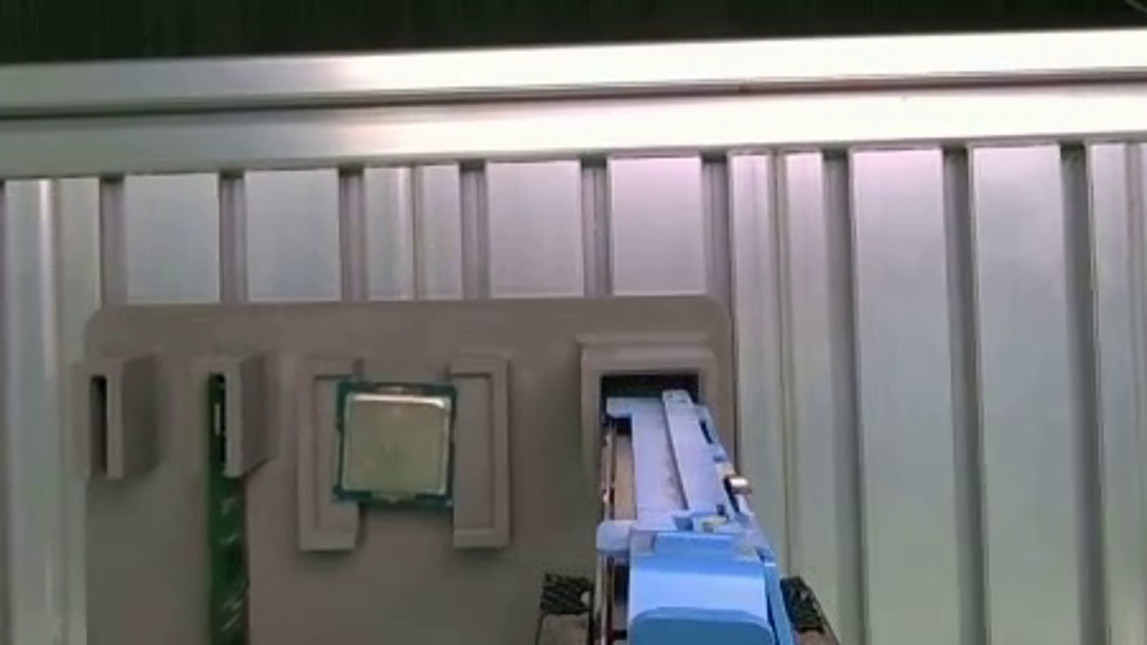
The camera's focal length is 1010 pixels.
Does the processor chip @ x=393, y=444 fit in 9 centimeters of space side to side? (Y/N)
Y
